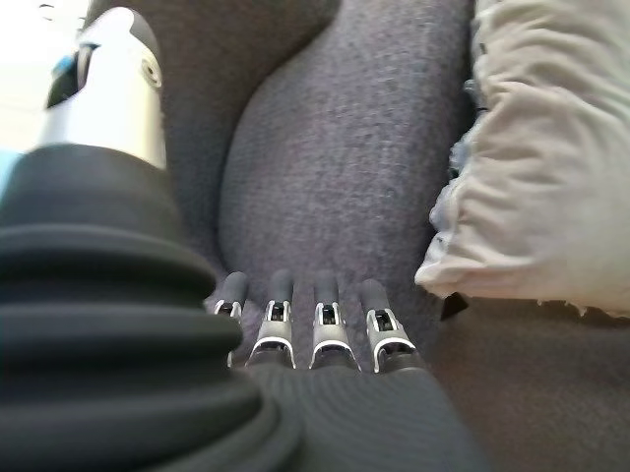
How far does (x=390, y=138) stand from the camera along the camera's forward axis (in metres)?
0.358

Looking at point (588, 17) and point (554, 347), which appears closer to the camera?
point (588, 17)

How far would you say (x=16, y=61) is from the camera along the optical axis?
51.48 inches

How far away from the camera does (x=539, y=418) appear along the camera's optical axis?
48.5 cm

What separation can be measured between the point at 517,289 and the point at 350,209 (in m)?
0.185

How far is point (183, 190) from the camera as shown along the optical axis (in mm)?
746

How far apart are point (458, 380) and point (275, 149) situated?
0.551 m

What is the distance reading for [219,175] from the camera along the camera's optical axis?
2.573 ft

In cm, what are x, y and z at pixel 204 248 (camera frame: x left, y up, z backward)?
(19.8, -6.3, -68.9)

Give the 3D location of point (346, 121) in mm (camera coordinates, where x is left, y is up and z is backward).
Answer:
(-73, 132, -408)

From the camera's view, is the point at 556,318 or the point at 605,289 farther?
the point at 556,318

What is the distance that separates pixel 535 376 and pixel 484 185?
0.392m

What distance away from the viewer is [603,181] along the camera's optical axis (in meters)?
0.271

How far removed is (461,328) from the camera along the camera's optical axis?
23.57 inches

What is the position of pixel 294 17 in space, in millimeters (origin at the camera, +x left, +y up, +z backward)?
(-5, 330, -503)

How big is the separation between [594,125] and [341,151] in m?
0.240

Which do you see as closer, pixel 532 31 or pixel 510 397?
pixel 532 31

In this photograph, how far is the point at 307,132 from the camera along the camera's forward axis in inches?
18.63

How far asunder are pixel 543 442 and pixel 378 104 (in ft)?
1.857

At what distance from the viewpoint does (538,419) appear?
486mm

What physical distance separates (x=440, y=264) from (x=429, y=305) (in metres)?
0.071
